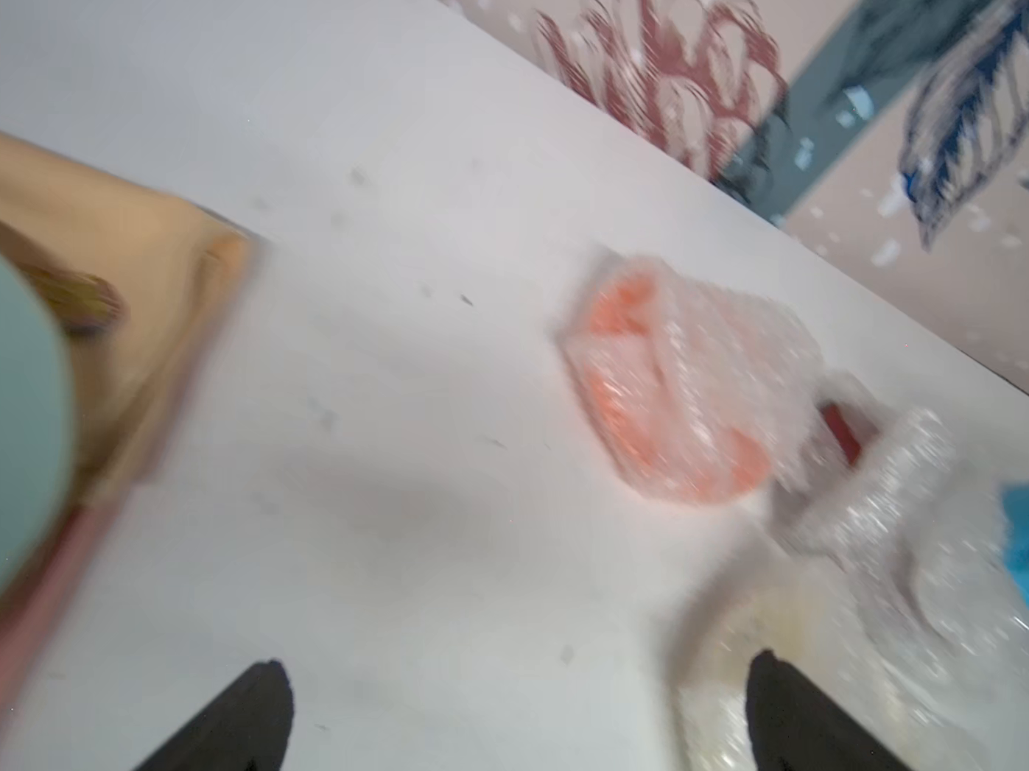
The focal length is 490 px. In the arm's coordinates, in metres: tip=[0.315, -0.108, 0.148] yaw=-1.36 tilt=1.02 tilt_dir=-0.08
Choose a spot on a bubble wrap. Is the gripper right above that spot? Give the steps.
Bubble wrap: pixel (698, 364)
Where the gripper would land: (378, 686)
Offset right in the image ≈ 0.143 m
Offset up in the image ≈ 0.147 m
Image right, in the arm's axes = (cos(yaw), sin(yaw)) = (cos(-1.36), sin(-1.36)) = (0.209, -0.978)
Image up, in the arm's axes = (-sin(yaw), cos(yaw)) = (0.978, 0.209)
Move = offset right * image right + offset up * image up = 0.143 * (0.209, -0.978) + 0.147 * (0.978, 0.209) = (0.174, -0.109) m
New position = tip + move = (0.315, -0.108) + (0.174, -0.109) = (0.489, -0.217) m
Length of the move = sqrt(0.174^2 + (-0.109)^2) = 0.205 m
Lined up (within 0.02 m)? 0.205 >= 0.02, so no
